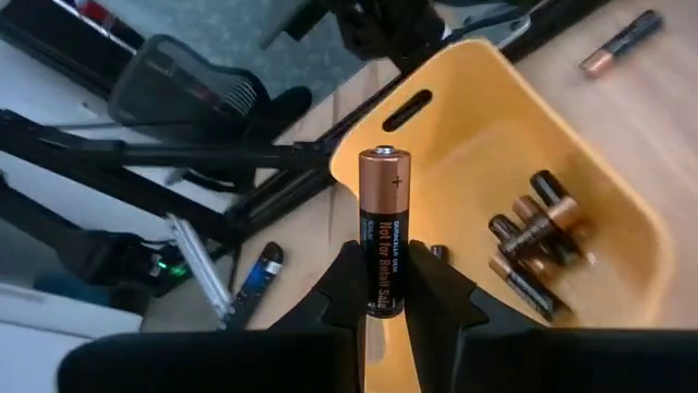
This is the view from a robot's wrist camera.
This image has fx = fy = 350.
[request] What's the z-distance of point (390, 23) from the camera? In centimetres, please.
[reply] Approx. 29.1 centimetres
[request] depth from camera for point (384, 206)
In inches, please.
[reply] Approx. 3.6 inches
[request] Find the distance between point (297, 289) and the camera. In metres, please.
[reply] Approx. 0.374 metres
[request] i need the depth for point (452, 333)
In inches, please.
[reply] Approx. 2.5 inches
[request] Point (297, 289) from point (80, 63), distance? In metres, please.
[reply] Approx. 2.634 metres
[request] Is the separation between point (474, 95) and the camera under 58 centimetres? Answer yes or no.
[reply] Yes
